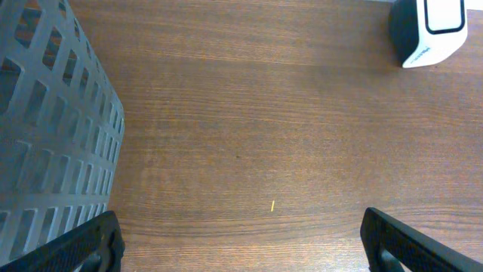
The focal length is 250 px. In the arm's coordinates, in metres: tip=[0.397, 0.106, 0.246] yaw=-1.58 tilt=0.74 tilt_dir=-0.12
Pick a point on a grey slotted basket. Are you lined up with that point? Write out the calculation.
Grey slotted basket: pixel (63, 112)
Spot straight below the gripper: (223, 211)
Gap right in the image: about -0.131 m
Gap up in the image: about 0.075 m
Image right, in the arm's axes = (cos(yaw), sin(yaw)) = (cos(-1.58), sin(-1.58)) = (-0.009, -1.000)
Image up, in the arm's axes = (-sin(yaw), cos(yaw)) = (1.000, -0.009)
Move = gap right * image right + gap up * image up = -0.131 * (-0.009, -1.000) + 0.075 * (1.000, -0.009) = (0.076, 0.130) m
New position = tip + move = (0.397, 0.106) + (0.076, 0.130) = (0.473, 0.236) m
Distance to move = sqrt(0.076^2 + 0.130^2) = 0.151 m
Lined up (within 0.02 m)? 0.151 >= 0.02, so no
